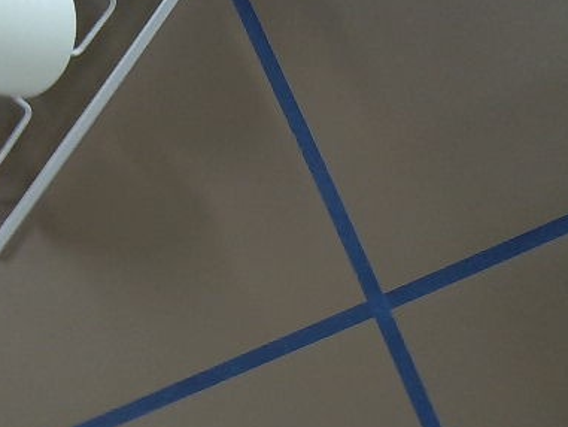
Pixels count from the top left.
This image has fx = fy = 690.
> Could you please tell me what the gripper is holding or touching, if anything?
No gripper contact is clearly visible.
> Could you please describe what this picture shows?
A dim brown surface is crossed by two blue lines that look like tape, with a white rounded object and white rack-like wires and a bar partly visible at the upper left.
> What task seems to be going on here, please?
The task isn't clear from this view.
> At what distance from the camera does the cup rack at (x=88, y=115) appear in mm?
418 mm.
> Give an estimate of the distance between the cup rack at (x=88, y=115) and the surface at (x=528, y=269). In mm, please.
271 mm.
